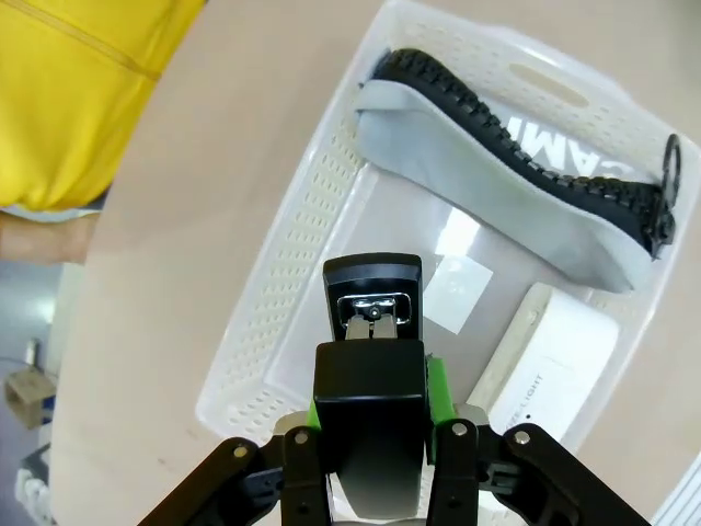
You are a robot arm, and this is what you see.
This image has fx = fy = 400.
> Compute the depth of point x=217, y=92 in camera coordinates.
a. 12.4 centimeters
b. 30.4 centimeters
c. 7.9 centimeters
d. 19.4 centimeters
b
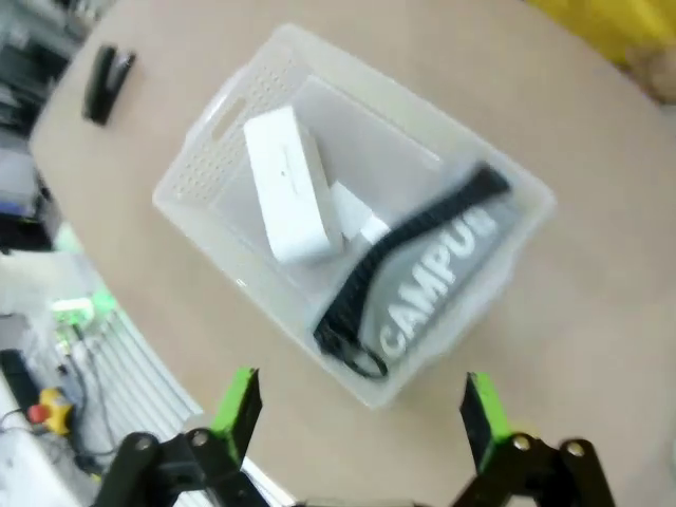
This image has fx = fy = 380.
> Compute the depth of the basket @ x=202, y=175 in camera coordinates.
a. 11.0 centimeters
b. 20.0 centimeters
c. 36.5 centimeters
c
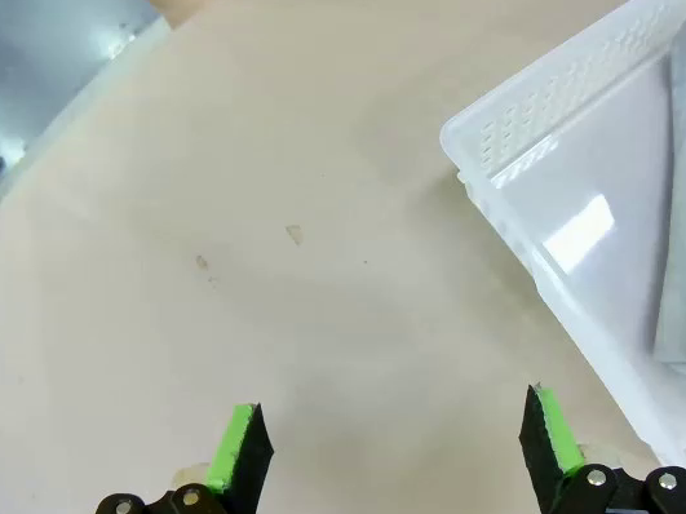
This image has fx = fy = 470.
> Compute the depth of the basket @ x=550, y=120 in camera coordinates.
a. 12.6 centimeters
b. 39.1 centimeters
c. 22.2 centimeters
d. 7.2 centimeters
c
